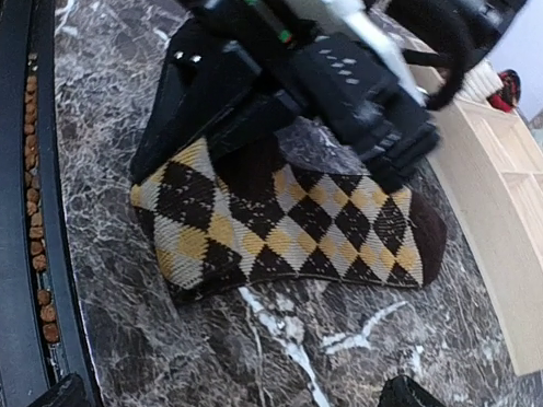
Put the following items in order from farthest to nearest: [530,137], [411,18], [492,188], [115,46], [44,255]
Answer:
[530,137]
[492,188]
[115,46]
[411,18]
[44,255]

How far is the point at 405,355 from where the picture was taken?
7.87 inches

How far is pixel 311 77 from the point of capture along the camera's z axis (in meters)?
0.111

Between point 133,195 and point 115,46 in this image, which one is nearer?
point 133,195

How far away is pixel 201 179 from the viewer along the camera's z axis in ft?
0.520

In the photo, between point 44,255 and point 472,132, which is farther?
point 472,132

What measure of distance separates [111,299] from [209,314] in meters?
0.046

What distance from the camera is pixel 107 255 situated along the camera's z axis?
0.522ft

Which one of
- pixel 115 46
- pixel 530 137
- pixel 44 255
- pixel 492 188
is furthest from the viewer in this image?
pixel 530 137

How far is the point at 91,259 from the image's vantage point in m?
0.155

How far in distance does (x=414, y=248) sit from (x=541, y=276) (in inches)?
4.10

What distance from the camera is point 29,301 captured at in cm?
13.2

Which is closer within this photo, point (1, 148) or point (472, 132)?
point (1, 148)

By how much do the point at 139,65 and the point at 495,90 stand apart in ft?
1.052

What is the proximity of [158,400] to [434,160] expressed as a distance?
0.284 metres

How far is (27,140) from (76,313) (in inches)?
4.03

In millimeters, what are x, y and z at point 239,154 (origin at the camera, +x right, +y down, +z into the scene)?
(-16, -25, 190)

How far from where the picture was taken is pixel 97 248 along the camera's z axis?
15.8cm

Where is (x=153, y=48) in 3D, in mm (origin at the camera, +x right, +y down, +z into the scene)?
(-83, -112, 244)

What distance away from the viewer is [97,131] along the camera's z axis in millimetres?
190

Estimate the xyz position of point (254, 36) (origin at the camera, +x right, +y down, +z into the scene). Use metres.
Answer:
(-0.006, -0.067, 0.141)

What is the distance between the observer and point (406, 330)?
21.0cm

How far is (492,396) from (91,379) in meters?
0.255
